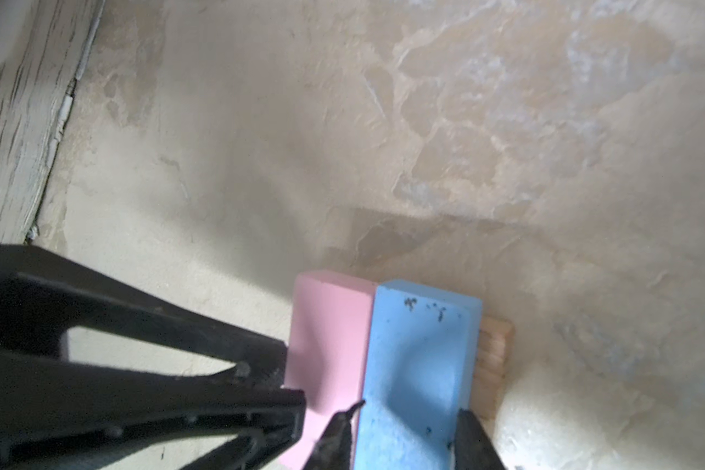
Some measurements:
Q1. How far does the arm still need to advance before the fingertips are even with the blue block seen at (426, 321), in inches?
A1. Roughly 0.7 in.

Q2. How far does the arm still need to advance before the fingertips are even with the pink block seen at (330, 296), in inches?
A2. Roughly 1.3 in.

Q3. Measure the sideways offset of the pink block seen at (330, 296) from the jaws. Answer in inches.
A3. Left by 0.8 in.

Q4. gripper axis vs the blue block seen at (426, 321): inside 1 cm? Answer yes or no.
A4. No.

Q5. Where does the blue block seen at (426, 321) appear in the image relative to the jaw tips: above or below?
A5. Above.

